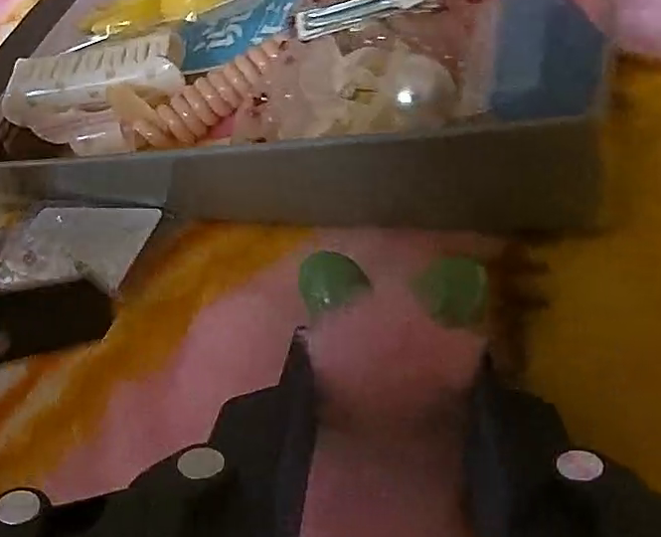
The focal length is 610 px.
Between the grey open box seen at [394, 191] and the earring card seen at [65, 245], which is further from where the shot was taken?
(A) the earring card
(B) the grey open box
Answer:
A
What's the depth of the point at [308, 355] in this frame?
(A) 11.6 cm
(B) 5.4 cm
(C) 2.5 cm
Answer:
A
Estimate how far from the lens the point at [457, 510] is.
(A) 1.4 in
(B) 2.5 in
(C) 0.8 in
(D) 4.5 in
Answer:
D
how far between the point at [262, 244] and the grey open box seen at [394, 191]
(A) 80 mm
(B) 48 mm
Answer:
B
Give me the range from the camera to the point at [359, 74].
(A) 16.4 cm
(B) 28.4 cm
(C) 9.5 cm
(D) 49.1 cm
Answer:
A
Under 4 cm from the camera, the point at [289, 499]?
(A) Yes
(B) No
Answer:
B
